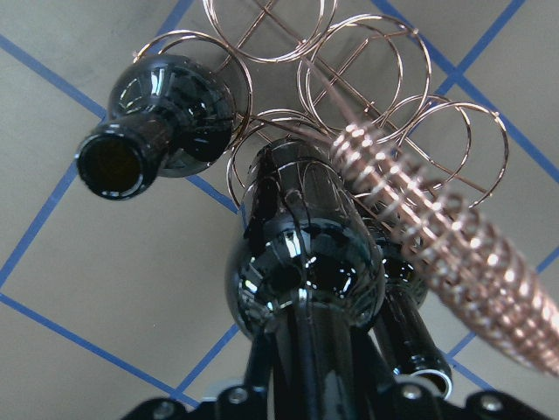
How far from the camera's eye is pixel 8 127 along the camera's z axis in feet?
1.25

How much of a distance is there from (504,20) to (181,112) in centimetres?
32.8

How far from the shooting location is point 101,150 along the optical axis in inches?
6.53

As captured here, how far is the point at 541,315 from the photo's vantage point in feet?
0.74

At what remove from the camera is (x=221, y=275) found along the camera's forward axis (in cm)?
44.3

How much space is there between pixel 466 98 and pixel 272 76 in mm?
190

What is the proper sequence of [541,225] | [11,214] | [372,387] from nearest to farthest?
[372,387] → [11,214] → [541,225]

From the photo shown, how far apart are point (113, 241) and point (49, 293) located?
3.85 inches

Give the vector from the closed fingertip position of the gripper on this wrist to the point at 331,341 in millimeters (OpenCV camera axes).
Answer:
(5, -15, -23)

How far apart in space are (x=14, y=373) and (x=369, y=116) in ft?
1.62

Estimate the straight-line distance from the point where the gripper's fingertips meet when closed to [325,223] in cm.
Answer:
5.7

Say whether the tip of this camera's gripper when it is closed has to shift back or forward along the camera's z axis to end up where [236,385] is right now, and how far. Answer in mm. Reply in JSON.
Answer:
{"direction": "back", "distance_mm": 44}

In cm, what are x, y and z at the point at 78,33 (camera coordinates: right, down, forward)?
(-18.3, -15.4, 35.7)

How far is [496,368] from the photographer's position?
508 millimetres

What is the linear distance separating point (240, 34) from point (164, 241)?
0.719 feet

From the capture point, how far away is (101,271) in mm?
434

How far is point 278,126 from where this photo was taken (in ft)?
1.15

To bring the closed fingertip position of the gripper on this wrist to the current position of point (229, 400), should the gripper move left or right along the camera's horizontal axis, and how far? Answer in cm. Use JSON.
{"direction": "left", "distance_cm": 2.6}

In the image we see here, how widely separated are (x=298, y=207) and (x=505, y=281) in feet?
0.43

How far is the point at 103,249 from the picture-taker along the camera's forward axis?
426mm

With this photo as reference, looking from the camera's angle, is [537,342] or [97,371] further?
[97,371]

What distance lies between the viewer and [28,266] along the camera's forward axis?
0.43 meters

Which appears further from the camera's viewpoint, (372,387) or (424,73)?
(424,73)

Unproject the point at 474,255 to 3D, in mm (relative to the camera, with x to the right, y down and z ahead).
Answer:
(109, 28, 232)

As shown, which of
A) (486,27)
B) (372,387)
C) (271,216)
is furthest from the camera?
(486,27)

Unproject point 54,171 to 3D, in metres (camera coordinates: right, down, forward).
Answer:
(-0.226, -0.035, 0.396)

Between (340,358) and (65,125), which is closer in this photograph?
(340,358)
